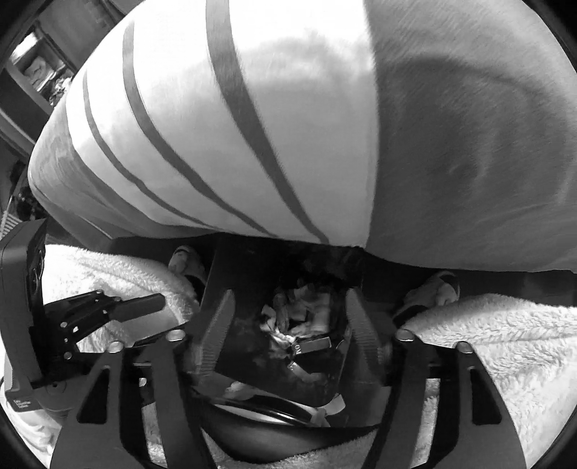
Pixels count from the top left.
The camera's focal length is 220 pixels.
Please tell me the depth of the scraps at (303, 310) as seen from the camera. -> About 16.8 inches
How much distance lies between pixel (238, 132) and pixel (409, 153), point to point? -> About 2.6 inches
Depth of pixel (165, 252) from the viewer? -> About 22.1 inches
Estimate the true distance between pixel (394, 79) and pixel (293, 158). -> About 2.0 inches
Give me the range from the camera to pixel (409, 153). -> About 2.7 inches
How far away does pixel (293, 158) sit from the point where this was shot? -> About 3.5 inches
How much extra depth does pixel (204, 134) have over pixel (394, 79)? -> About 1.4 inches
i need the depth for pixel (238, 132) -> About 3.2 inches
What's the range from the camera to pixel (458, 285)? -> About 13.8 inches
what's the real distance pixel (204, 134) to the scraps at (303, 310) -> About 15.6 inches
